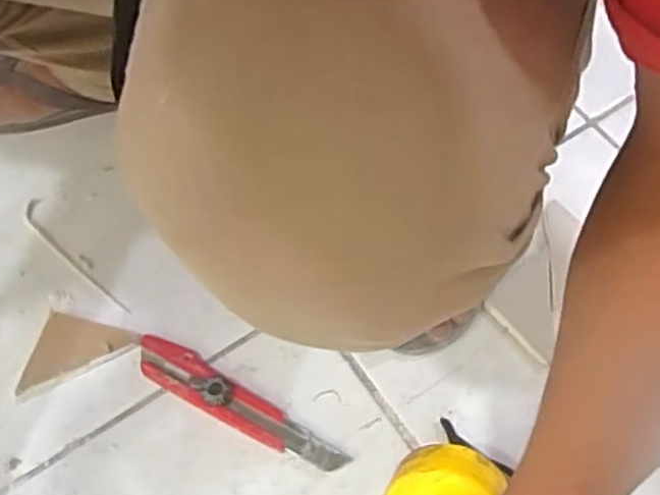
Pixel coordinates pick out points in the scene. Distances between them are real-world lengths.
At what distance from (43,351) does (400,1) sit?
438mm

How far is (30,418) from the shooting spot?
20.40 inches

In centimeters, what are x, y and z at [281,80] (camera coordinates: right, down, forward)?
(-1.3, -4.3, 19.0)

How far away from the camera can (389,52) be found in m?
0.192

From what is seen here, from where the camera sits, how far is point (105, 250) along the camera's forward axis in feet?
1.927

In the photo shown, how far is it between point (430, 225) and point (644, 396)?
5.37 inches

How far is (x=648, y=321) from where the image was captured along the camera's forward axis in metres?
0.269

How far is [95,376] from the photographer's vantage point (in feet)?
1.735

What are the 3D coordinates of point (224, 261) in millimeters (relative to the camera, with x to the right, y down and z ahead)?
(-32, 5, 218)

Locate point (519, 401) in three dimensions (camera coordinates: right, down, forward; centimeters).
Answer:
(13.7, 11.3, 51.8)

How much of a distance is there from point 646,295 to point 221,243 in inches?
6.35

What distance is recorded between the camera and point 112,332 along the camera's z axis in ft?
1.773

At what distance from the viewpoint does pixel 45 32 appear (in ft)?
1.654

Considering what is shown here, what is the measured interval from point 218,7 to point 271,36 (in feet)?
0.066

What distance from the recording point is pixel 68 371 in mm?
529

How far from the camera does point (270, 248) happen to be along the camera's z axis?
0.208m

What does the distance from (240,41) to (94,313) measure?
406 millimetres
